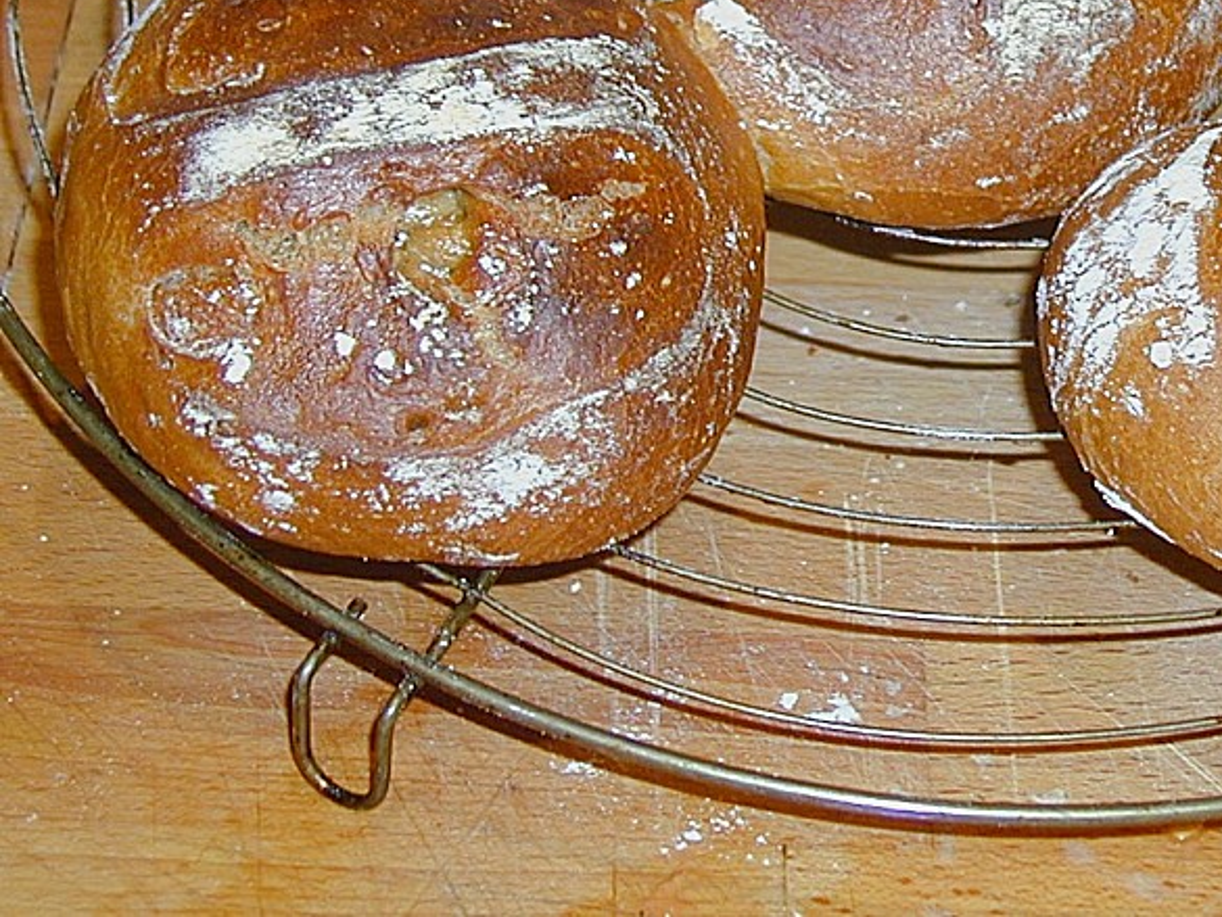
Operator: Measure the width of the wire rack leg at x=383, y=715 from the image.
Robot: 1.7 centimeters.
Operator: Find the depth of the wire rack leg at x=383, y=715.
(a) 82.5 centimeters
(b) 43.0 centimeters
(c) 158.4 centimeters
Robot: b
